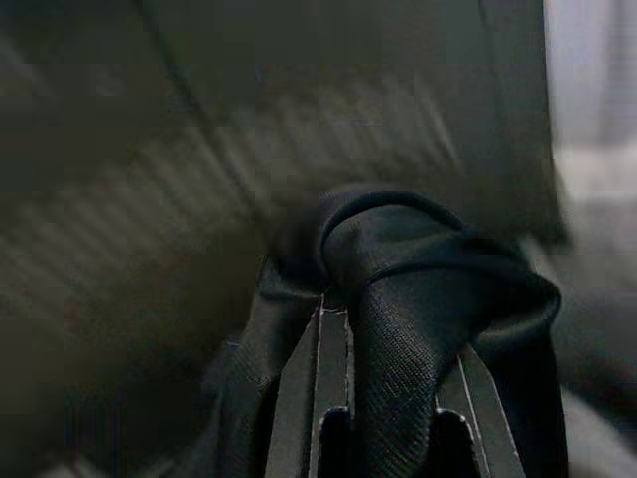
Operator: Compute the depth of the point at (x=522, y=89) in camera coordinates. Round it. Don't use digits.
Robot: twenty-six centimetres
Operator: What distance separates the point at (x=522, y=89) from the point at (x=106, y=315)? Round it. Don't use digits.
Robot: twenty-nine centimetres
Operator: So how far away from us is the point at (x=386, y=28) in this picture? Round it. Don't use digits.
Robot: twenty-two centimetres
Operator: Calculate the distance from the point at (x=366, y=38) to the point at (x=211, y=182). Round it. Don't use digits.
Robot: twelve centimetres
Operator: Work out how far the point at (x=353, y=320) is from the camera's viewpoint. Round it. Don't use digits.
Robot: eight centimetres
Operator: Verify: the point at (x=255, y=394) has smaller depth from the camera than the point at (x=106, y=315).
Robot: yes
